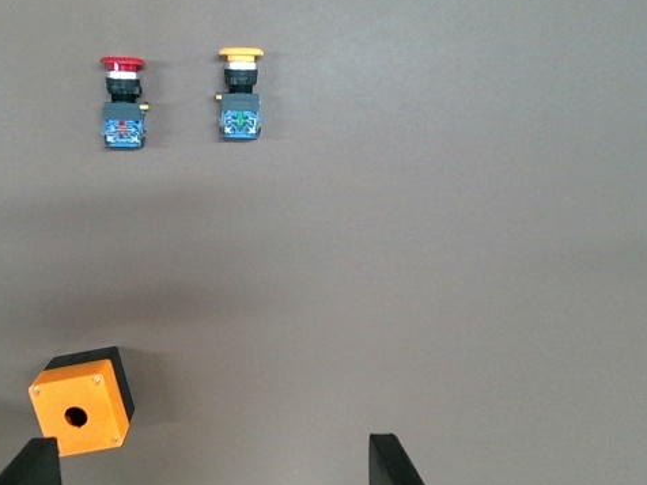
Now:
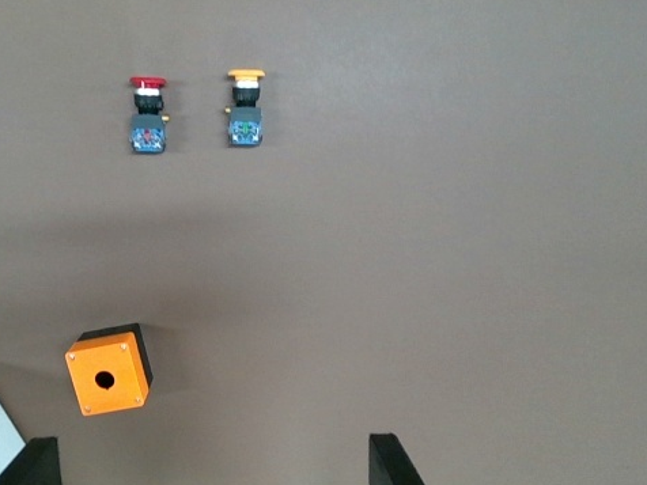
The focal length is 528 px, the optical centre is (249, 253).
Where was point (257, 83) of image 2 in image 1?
[254, 64]
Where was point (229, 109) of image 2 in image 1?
[220, 95]
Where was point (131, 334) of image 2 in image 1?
[107, 362]
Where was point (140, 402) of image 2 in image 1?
[118, 442]
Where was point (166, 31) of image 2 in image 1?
[144, 2]
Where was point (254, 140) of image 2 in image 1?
[251, 133]
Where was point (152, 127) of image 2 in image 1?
[129, 117]
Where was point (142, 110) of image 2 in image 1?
[115, 97]
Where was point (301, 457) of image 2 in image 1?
out of view
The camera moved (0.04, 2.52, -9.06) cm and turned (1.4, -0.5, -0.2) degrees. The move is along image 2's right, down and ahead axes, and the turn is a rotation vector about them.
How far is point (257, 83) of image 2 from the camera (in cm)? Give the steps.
Same point in image 1: (254, 64)
Lens distortion: small
Without the rotation = (254, 64) rotated by (-1.4, 0.5, 0.2) degrees = (259, 78)
Disparity in y = 78 - 83 = -5 px, too small to triangulate
Estimated depth ≈ 54.5 cm
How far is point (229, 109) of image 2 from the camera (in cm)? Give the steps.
Same point in image 1: (220, 95)
Lens distortion: small
Without the rotation = (220, 95) rotated by (-1.4, 0.5, 0.2) degrees = (225, 109)
Disparity in x = 225 - 229 = -4 px, too small to triangulate
Estimated depth ≈ 55.8 cm
